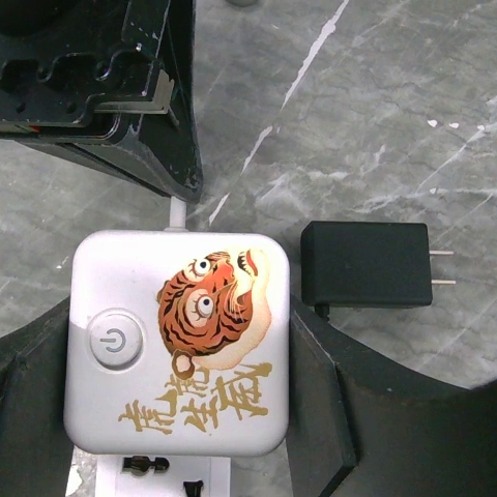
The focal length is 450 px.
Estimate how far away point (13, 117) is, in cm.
12.8
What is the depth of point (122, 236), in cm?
11.5
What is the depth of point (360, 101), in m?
0.225
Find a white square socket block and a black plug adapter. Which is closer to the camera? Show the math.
White square socket block: at (178, 337), depth ~ 11.0 cm
Black plug adapter: at (368, 264), depth ~ 18.2 cm
Compare the depths: 11.0 < 18.2
Answer: white square socket block
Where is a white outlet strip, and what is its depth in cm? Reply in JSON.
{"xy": [155, 471], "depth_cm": 18.1}
